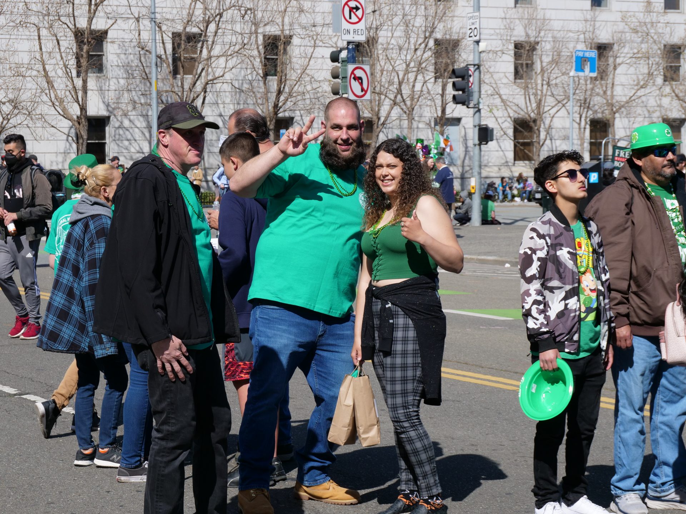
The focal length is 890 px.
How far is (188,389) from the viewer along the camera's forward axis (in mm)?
3742

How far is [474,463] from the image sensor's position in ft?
18.0

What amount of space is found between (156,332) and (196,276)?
1.03 ft

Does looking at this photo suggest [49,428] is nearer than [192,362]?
No

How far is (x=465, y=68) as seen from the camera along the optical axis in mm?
22562

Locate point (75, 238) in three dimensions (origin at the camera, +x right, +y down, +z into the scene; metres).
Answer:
(-1.70, -0.12, 5.64)

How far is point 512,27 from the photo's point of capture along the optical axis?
1698 inches

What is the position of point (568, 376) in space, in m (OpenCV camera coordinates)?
(1.06, 0.56, 4.16)

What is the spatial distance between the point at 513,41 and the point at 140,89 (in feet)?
59.8

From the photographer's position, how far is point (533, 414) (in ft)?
13.9

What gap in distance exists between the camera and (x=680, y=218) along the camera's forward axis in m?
4.75

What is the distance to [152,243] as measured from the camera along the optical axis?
3592mm

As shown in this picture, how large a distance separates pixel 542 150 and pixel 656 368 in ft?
138

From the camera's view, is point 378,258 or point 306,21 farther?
point 306,21

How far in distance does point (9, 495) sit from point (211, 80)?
3267cm

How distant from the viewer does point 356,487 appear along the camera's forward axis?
510 centimetres

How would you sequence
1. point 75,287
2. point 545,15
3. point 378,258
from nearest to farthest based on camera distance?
1. point 378,258
2. point 75,287
3. point 545,15

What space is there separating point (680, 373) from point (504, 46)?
4060cm

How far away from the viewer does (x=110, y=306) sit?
12.0 ft

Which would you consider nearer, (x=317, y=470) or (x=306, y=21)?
(x=317, y=470)

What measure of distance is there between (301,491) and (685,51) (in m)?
45.4

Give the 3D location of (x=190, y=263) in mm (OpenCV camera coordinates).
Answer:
(-639, 29, 3734)

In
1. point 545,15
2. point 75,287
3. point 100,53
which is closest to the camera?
point 75,287
